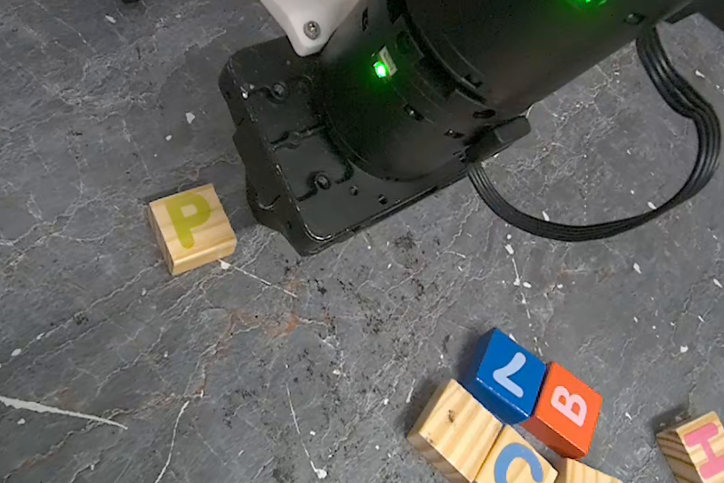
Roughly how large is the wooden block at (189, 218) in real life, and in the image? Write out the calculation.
Real size ≈ 3.2 cm
Opposite edges: (180, 193), (205, 264)
Size in pixels = √((205 − 180)² + (264 − 193)²) = 75 px
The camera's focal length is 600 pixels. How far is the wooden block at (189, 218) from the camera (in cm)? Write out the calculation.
Distance = focal length × real size / size in pixels = 600 × 3.2 / 75 = 25.6 cm
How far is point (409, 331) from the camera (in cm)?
28.6
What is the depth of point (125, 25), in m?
0.32
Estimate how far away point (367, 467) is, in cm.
25.2
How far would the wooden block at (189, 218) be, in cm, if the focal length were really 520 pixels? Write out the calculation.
Distance = focal length × real size / size in pixels = 520 × 3.2 / 75 = 22.2 cm
